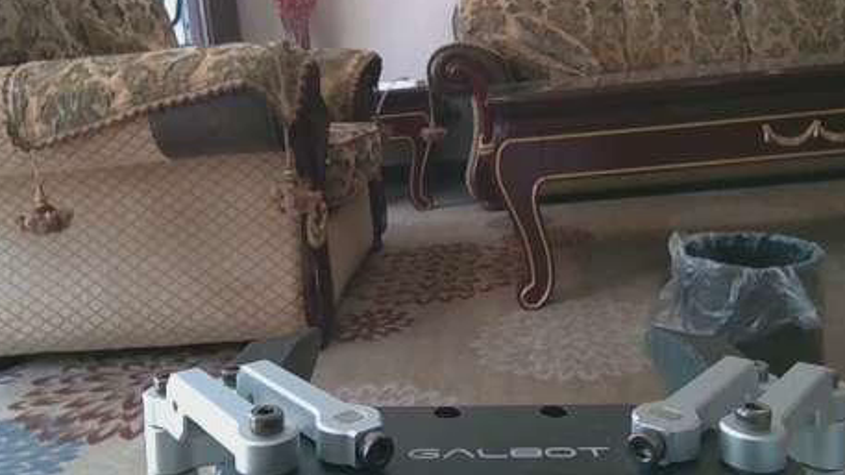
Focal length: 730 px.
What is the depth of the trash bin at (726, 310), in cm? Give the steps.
True span: about 23.0 cm
Endpoints: (657, 310), (821, 310)
Apparent span = 821 - 657 = 164 px
Depth = focal length * true span / apparent span = 730 * 23.0 / 164 = 102.4 cm
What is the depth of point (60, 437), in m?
1.281
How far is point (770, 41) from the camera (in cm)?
319.9
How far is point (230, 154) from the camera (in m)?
1.412
